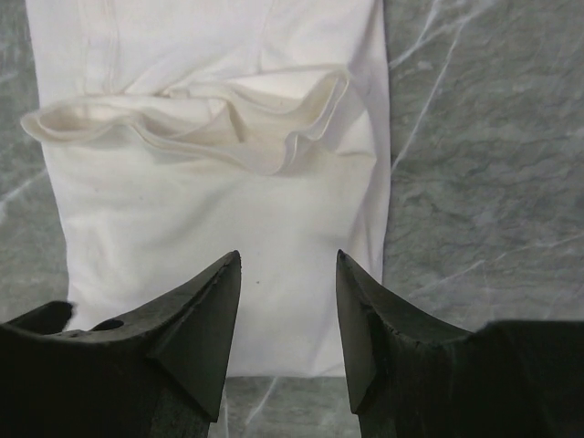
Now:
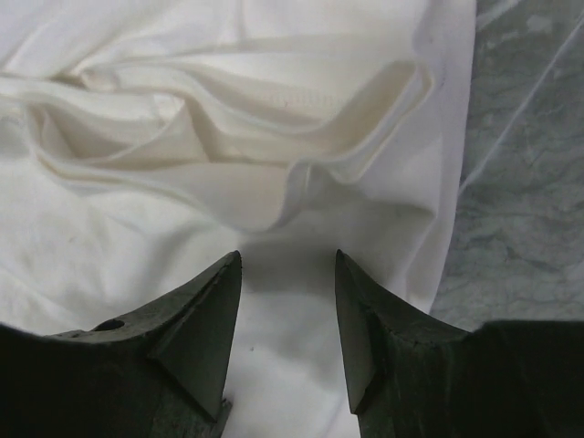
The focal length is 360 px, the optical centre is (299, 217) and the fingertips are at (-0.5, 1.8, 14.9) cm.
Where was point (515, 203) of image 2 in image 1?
[431, 172]
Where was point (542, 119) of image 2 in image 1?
[437, 118]
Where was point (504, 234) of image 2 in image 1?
[427, 194]
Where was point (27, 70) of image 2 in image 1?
[139, 91]
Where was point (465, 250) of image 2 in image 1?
[404, 207]
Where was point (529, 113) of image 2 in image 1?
[429, 114]
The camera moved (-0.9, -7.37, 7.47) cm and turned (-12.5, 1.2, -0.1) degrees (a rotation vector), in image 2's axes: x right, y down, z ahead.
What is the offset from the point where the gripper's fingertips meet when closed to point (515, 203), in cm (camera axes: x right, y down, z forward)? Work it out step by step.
In image 1: (431, 172)
Lens distortion: small
Without the rotation = (431, 172) rotated by (12.5, -1.2, 0.1) degrees = (429, 90)
Parallax in y = 90 - 203 = -113 px
Pixels from centre = 90 - 217 = -127 px
Depth = (focal length * move down - pixels from centre * move ahead) / parallax = (360 * (-7.37) - (-127) * 7.47) / (-113) = (-2653.2 - (-948.69)) / (-113) = -1704.51 / (-113) = 15.1 cm
Right of the camera = (x - centre x) * depth / focal length = (515 - 299) * 15.1 / 360 = 9.1 cm
Down from the camera = (y - centre y) * depth / focal length = (203 - 217) * 15.1 / 360 = -0.6 cm
Offset = (right, down, depth) - fingertips = (9.1, -0.6, 15.1) - (-0.5, 1.8, 14.9) = (9.6, -2.4, 0.2) cm
Between the fingers? no
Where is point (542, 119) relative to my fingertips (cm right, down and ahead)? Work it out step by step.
In image 1: (437, 118)
Lens distortion: small
Without the rotation = (437, 118) rotated by (12.5, -1.2, 0.1) degrees = (441, 28)
Parallax in x = 441 - 542 = -101 px
Pixels from centre = 441 - 299 = 142 px
Depth = (focal length * move right - pixels from centre * move ahead) / parallax = (360 * (-0.9) - 142 * 7.47) / (-101) = (-324 - 1060.74) / (-101) = -1384.74 / (-101) = 13.7 cm
Right of the camera: about 9.4 cm
Down from the camera: about -3.8 cm
Offset = (right, down, depth) - fingertips = (9.4, -3.8, 13.7) - (-0.5, 1.8, 14.9) = (9.9, -5.6, -1.2) cm
Between the fingers? no
